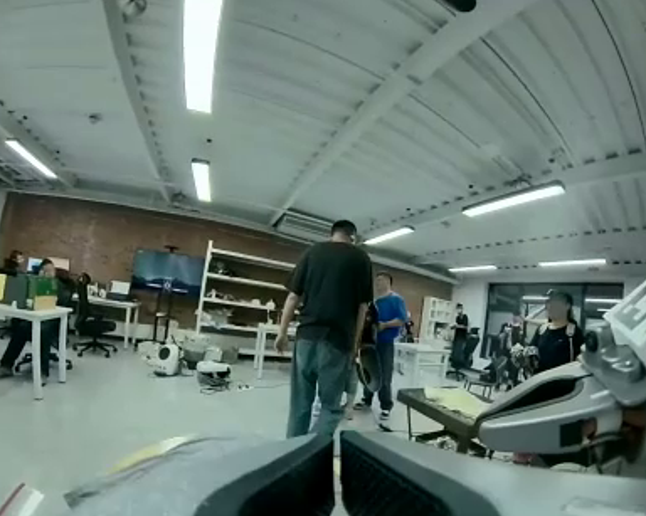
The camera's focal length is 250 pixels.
pixel (x=423, y=298) depth from viewpoint: 19.1 feet.
camera-to-pixel (x=419, y=268) distance: 19.0 feet.
closest between pixel (x=175, y=219) and pixel (x=481, y=100): Pixel (x=481, y=100).
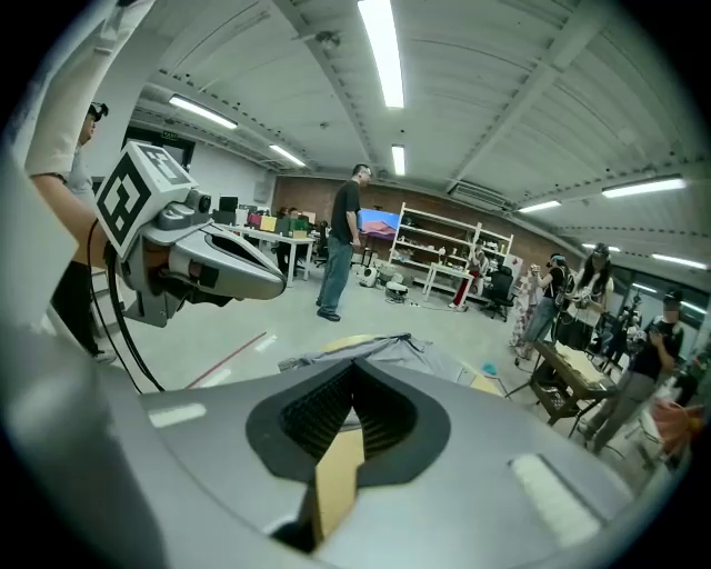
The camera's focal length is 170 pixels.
the pants near (x=382, y=349) depth from viewpoint: 1.6 feet.
camera-to-pixel (x=238, y=303) distance: 5.8 feet.
closest between pixel (x=494, y=305) and pixel (x=292, y=293): Pixel (x=292, y=293).
